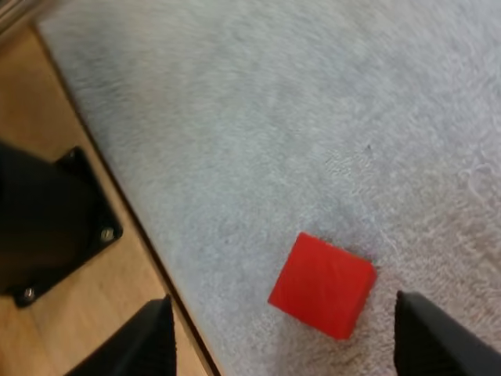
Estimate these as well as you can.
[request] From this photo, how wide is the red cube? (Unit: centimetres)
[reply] 4.2 centimetres
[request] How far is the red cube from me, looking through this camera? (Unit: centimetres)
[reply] 22.5 centimetres
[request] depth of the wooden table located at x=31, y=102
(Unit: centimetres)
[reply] 36.2 centimetres
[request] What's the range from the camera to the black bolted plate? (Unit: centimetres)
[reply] 31.5 centimetres
